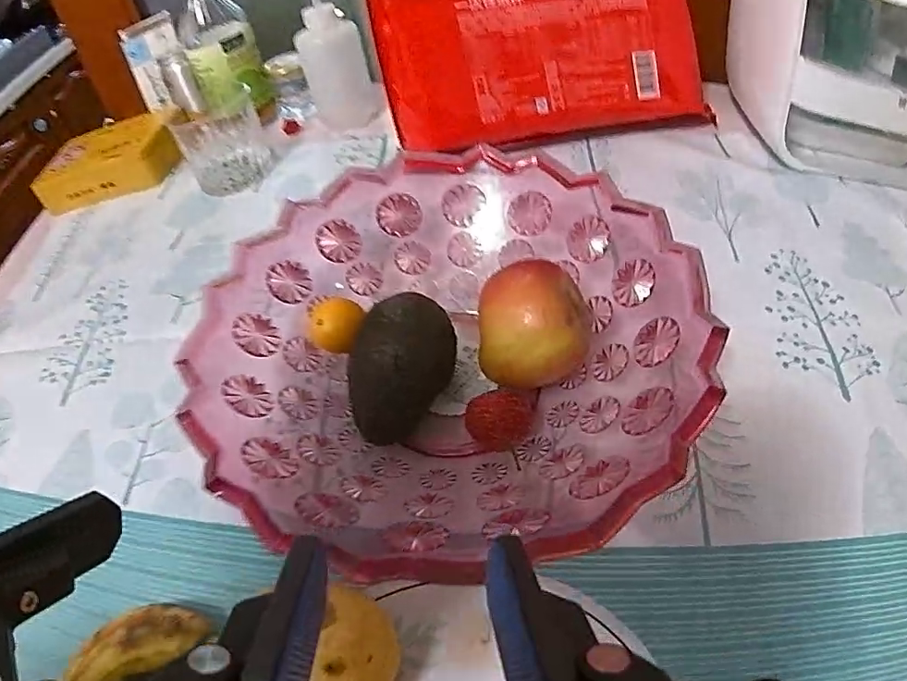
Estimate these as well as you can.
To grasp the dark avocado, the gripper must open about 54 mm.
From the camera's viewpoint, the closer of the plate located at <431, 224> and the bumpy red strawberry-like fruit located at <497, 420> is the bumpy red strawberry-like fruit.
distance from the dark avocado located at <400, 365> to the bumpy red strawberry-like fruit located at <497, 420> is roughly 55 mm
At full length, the dark avocado measures close to 76 mm.
The real-world width of the small red apple located at <533, 312> is close to 57 mm.
A grasp on the bumpy red strawberry-like fruit located at <497, 420> requires a jaw opening of about 34 mm.
The small red apple located at <533, 312> lies at roughly 267 mm from the camera.
